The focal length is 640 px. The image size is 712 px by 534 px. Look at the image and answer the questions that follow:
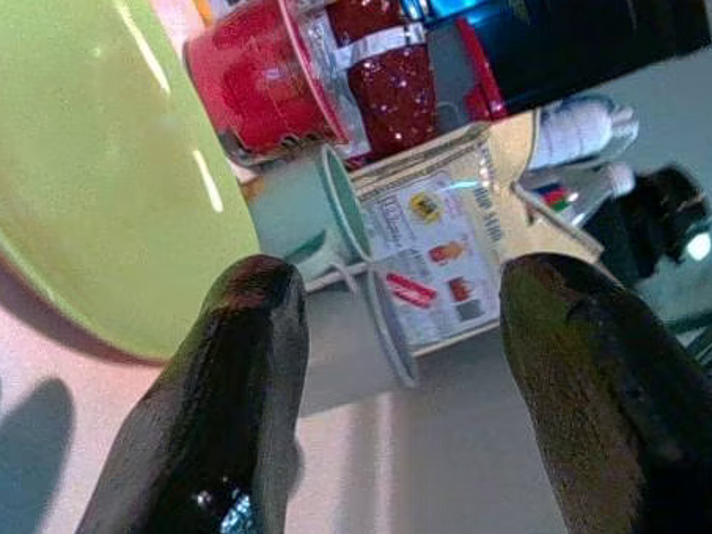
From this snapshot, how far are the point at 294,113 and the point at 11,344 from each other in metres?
0.283

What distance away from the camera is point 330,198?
1.256 ft

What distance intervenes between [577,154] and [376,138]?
29.3cm

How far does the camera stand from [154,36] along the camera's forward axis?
1.135 feet

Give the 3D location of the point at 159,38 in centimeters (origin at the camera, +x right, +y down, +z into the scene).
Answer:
(-11.1, -12.9, 35.1)

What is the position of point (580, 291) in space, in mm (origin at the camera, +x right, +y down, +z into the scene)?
(29, 3, 84)

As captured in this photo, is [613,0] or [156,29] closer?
[156,29]

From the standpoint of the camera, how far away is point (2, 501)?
168 mm

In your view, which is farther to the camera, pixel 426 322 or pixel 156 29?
pixel 426 322

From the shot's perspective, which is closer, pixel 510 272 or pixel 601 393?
pixel 601 393

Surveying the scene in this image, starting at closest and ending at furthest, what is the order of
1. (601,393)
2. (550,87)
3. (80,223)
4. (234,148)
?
(601,393) → (80,223) → (234,148) → (550,87)

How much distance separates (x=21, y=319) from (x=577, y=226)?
478 mm

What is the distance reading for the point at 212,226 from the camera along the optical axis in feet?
1.108

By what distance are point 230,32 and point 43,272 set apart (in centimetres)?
28.9

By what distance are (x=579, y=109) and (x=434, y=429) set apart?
1.412ft

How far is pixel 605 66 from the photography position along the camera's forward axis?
67.3 centimetres

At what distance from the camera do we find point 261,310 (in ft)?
0.267

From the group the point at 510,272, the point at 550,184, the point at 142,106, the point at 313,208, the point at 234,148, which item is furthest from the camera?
the point at 550,184

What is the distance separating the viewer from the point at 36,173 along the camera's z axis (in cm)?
21.4

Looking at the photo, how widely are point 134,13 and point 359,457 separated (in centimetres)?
32.8

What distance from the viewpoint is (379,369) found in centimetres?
38.9

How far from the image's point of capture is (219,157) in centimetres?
37.5

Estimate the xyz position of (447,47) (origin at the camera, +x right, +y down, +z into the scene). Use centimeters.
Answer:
(8.8, -21.3, 60.7)
